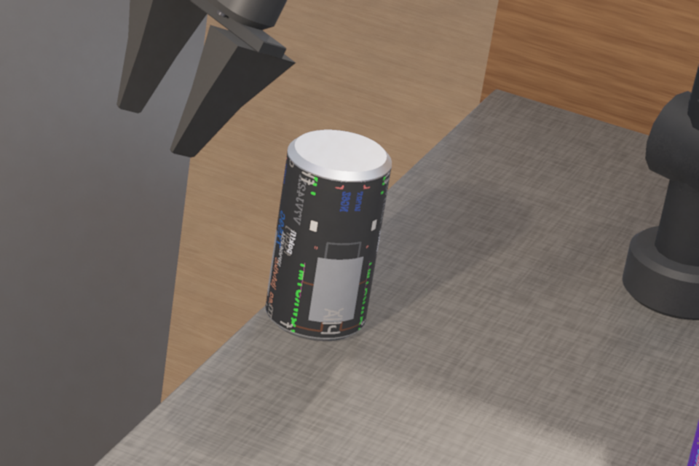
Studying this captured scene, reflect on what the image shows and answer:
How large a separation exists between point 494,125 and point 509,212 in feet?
0.487

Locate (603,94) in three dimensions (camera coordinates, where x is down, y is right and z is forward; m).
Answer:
(-0.111, 0.203, 1.796)

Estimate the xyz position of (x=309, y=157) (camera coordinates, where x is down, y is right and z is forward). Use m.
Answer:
(-0.047, -0.025, 1.391)

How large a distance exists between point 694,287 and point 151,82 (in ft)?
1.785

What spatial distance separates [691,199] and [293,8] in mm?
2714

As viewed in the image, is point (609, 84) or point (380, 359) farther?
point (609, 84)

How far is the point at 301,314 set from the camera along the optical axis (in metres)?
1.425

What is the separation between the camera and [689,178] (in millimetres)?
1495

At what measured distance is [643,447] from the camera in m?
1.379

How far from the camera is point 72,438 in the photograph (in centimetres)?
195.3

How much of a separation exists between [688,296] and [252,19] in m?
0.569

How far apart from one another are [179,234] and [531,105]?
1.276 ft

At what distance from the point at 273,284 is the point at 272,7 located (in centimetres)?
41.5

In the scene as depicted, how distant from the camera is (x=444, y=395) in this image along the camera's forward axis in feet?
4.595

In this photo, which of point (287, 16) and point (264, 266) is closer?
point (264, 266)

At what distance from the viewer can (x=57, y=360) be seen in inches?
73.65

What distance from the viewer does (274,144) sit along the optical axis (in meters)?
3.646

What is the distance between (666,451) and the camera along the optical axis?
137.9 centimetres

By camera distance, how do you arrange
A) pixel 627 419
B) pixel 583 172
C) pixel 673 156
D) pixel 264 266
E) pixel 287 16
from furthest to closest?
pixel 287 16, pixel 264 266, pixel 583 172, pixel 673 156, pixel 627 419

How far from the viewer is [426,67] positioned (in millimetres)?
4014

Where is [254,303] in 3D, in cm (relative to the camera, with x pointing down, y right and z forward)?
(9.9, -13.5, 318.2)

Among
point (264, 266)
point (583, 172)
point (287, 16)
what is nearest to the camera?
point (583, 172)

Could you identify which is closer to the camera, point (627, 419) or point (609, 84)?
point (627, 419)
